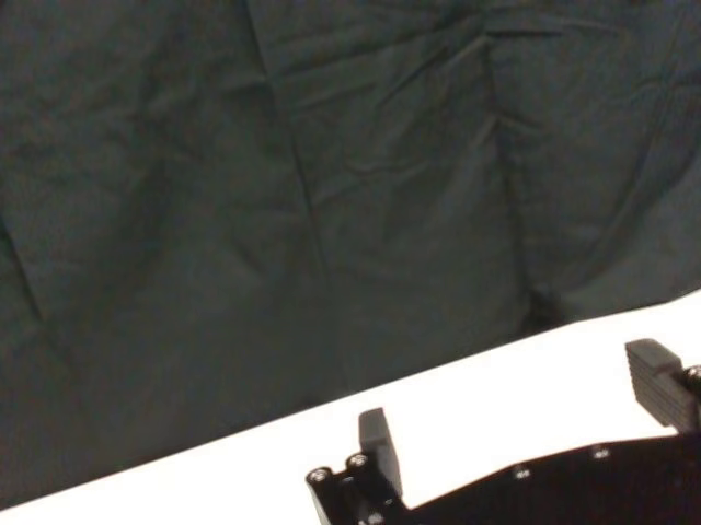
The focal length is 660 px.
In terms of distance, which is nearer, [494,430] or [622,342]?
[494,430]

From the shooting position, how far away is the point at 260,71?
0.451m

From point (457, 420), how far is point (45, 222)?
1.052 ft

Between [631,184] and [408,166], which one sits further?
[631,184]

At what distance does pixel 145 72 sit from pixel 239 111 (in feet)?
0.212

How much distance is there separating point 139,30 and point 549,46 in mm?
296

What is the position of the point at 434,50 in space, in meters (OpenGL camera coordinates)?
(0.056, 0.165, -0.487)

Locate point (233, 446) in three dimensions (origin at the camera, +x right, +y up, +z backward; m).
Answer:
(-0.099, -0.138, -0.528)

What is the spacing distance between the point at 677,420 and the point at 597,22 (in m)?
0.410

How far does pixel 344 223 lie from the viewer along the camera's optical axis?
0.500 metres

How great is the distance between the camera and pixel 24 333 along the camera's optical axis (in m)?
0.485

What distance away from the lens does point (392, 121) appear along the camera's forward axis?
0.488m

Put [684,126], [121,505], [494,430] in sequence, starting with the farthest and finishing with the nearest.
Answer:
[684,126], [121,505], [494,430]

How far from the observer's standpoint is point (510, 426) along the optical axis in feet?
1.462

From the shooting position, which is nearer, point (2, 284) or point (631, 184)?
point (2, 284)

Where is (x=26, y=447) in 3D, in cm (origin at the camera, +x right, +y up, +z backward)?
(-25.5, -13.4, -51.2)

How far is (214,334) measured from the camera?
0.510 m

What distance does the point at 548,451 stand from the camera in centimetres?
40.8

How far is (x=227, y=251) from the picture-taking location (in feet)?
1.603

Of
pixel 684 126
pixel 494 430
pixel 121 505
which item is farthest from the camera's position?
pixel 684 126

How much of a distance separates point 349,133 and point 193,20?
12.8 cm

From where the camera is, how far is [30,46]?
426 millimetres

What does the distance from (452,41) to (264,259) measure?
215 millimetres
